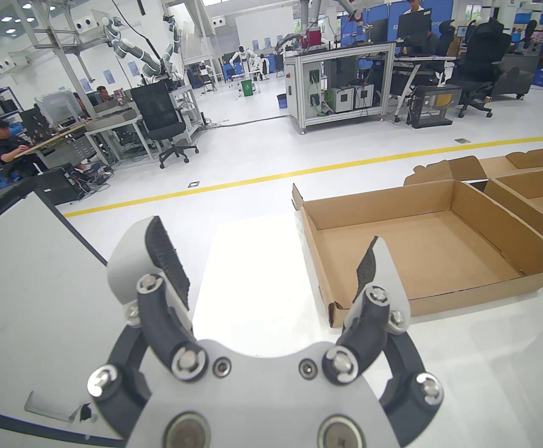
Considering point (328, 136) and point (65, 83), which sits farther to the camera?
point (65, 83)

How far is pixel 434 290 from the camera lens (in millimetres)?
290

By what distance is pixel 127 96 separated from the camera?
3125 mm

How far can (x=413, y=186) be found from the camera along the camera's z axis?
0.394 metres

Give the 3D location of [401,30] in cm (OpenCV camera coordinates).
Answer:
(177.1, -254.0, 238.1)

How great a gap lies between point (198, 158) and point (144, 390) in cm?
322.4

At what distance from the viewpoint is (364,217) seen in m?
0.419

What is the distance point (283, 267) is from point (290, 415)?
334mm

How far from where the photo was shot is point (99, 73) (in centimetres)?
348.1

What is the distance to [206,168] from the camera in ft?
8.650

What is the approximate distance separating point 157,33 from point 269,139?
10.032 feet

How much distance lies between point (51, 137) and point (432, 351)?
4.299 m

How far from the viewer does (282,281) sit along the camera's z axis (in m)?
0.361

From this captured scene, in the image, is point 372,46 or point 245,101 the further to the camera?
point 245,101

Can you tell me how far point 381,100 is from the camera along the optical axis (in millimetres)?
2811

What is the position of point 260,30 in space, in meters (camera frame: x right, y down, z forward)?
(-0.107, -5.138, 5.060)

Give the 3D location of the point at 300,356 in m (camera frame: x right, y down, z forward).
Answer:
(0.011, 0.042, 0.064)

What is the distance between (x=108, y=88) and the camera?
362.1 cm

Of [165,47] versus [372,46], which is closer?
[372,46]

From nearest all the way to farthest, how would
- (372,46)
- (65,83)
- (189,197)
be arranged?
(189,197), (372,46), (65,83)

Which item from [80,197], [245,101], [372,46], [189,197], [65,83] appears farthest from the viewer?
[245,101]

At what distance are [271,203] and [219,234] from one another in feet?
4.436

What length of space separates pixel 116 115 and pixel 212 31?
166.28 inches
